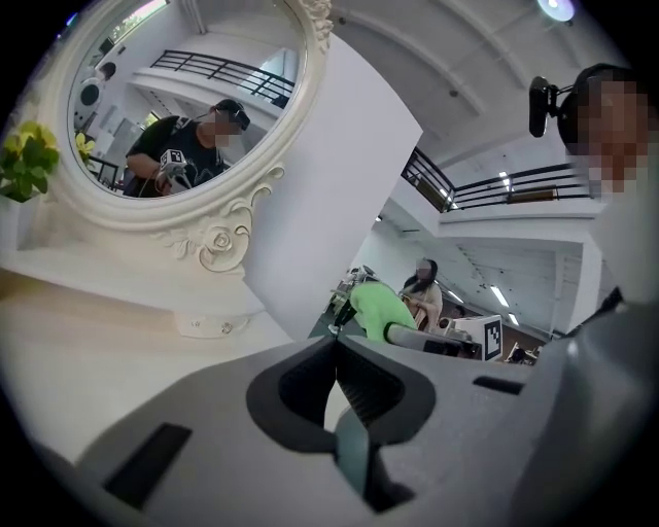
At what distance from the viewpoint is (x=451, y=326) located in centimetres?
20.1

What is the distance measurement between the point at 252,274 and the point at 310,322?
1.165 ft

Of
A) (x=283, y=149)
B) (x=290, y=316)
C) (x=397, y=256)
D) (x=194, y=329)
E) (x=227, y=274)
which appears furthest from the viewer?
(x=397, y=256)

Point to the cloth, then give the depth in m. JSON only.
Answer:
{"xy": [379, 307], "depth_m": 0.196}

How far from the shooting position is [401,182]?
2.372 metres

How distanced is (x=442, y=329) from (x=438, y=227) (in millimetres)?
3160

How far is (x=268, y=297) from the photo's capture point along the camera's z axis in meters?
0.628

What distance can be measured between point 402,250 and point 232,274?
162.51 inches

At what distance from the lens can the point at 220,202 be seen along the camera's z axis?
273 millimetres

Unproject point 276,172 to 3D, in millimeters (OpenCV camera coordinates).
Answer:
(-135, -215, 337)

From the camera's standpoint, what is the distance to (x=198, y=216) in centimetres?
25.0

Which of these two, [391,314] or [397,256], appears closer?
[391,314]

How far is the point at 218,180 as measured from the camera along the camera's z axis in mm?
259

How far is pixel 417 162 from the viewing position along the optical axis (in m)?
2.631

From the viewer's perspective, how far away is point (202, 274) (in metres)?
0.302

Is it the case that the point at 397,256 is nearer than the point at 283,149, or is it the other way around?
the point at 283,149

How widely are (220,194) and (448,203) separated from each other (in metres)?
3.899

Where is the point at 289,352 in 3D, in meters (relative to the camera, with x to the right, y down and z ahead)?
(-0.024, 0.052, 0.079)
